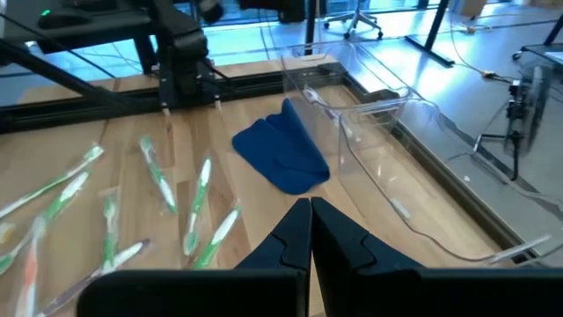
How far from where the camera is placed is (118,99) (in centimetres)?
56.1

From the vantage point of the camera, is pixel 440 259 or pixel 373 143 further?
pixel 373 143

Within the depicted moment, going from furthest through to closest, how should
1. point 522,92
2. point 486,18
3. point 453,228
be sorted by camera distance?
1. point 486,18
2. point 522,92
3. point 453,228

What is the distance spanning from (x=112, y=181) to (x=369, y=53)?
313.1 cm

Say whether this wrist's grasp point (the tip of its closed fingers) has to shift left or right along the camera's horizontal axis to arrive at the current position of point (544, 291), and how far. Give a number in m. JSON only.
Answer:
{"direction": "right", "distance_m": 0.021}

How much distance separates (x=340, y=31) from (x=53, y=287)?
374.0 cm

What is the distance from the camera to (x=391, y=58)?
10.214ft

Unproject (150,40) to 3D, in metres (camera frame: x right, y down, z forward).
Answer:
(-0.436, -0.374, 0.902)

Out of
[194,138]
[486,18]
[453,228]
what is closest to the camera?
[453,228]

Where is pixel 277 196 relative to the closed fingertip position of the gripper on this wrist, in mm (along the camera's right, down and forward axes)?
(-26, 39, 324)

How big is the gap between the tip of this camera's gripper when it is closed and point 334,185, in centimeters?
35.1

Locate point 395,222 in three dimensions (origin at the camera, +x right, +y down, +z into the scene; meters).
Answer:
(0.153, 0.090, 0.404)

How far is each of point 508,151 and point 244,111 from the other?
6.001ft

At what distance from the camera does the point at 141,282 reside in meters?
0.034

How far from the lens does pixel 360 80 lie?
0.667 m

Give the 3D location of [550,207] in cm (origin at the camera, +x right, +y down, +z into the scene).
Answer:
(151.5, 28.2, 163.5)

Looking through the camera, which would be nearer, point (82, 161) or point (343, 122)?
point (343, 122)

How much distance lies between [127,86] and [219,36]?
2806mm

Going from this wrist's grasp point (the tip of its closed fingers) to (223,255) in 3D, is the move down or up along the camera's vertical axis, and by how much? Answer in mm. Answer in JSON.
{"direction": "down", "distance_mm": 103}

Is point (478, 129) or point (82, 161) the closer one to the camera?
point (82, 161)

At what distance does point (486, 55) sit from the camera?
317.9 cm

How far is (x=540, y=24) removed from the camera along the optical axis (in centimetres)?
385.9

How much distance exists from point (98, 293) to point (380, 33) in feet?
12.901

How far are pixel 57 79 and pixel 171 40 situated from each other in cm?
20.5

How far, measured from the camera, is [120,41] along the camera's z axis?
849 millimetres

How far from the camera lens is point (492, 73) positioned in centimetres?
286.0

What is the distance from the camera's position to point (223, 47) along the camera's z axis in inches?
115.75
